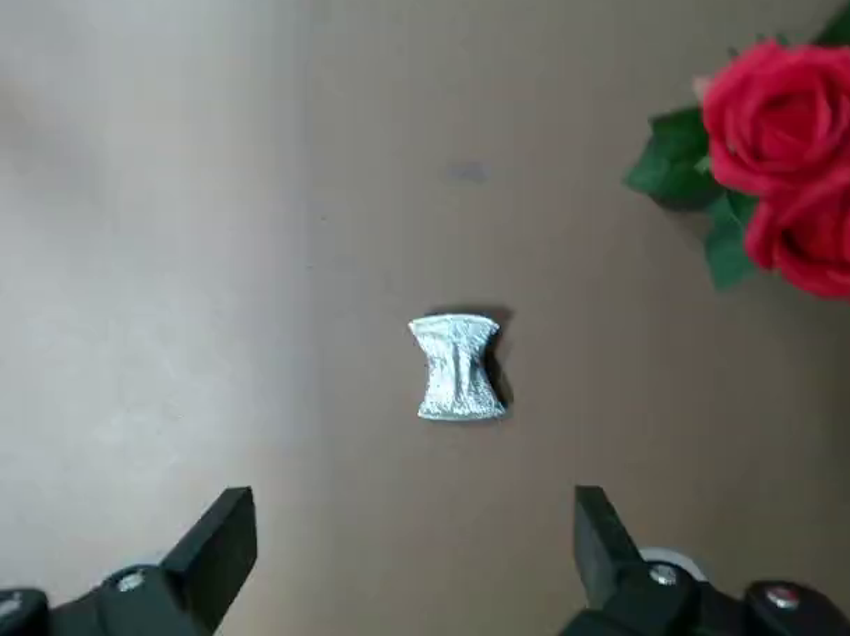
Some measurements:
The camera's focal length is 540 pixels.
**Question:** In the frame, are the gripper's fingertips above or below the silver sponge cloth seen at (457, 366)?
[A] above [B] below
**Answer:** B

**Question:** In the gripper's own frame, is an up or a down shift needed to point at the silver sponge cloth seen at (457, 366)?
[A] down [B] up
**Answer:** A

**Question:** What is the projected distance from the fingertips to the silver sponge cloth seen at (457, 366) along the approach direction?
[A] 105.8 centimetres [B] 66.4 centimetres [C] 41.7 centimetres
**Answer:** C

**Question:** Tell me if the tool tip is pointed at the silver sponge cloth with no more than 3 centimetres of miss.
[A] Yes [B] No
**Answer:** B

